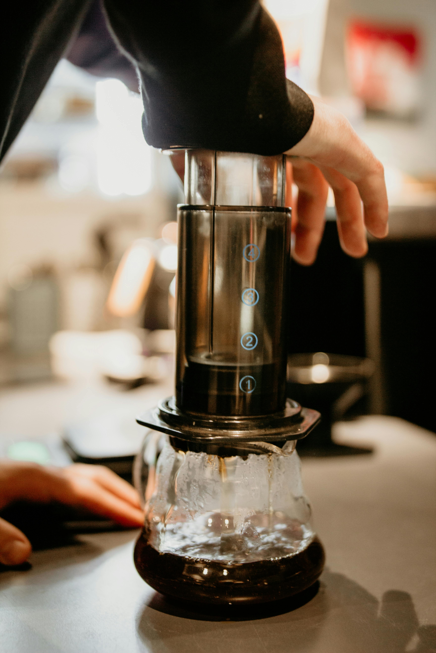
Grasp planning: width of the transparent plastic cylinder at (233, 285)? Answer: 64 mm
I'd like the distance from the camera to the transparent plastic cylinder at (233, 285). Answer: 531 mm
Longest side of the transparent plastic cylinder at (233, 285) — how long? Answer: 153 mm
